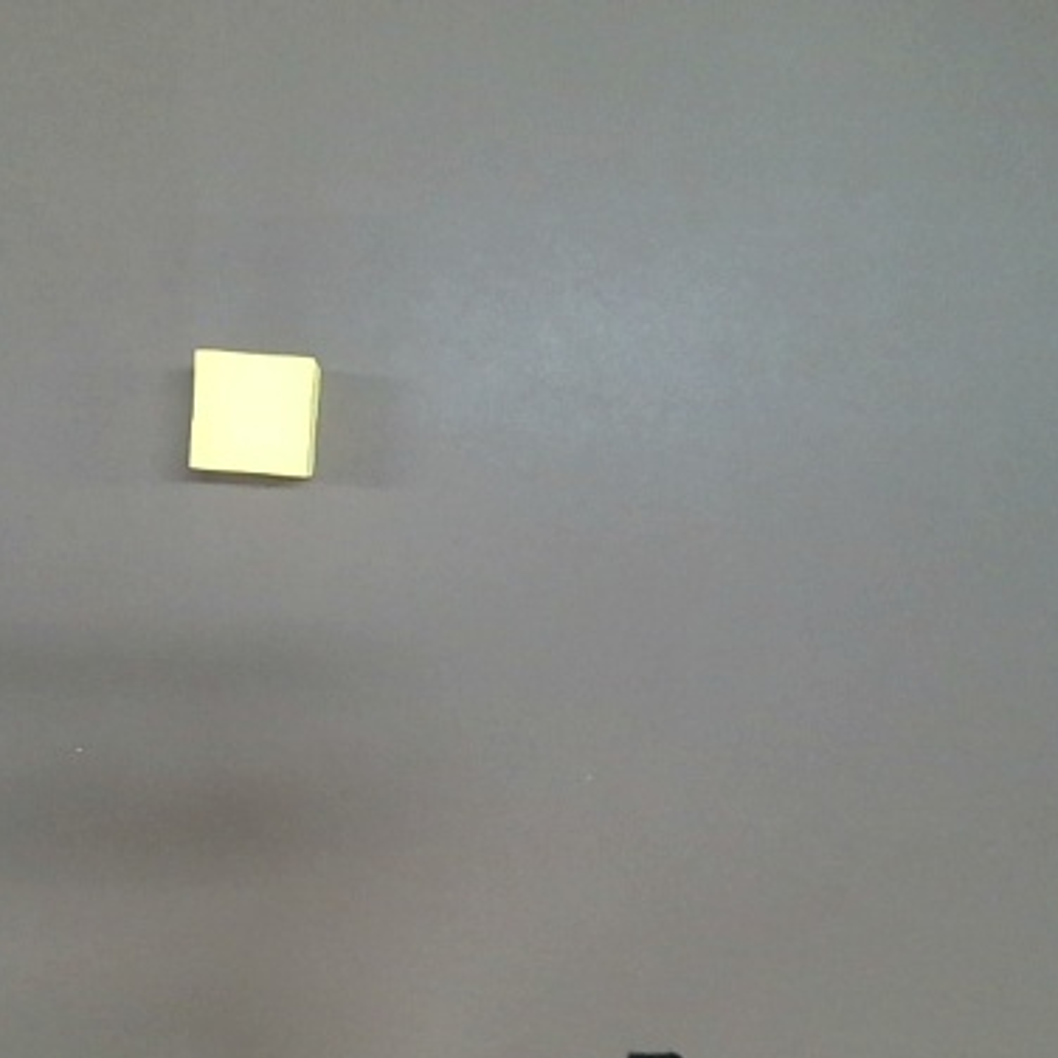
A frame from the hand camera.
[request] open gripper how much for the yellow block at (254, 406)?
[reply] About 62mm
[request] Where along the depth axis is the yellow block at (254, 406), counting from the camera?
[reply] About 559mm
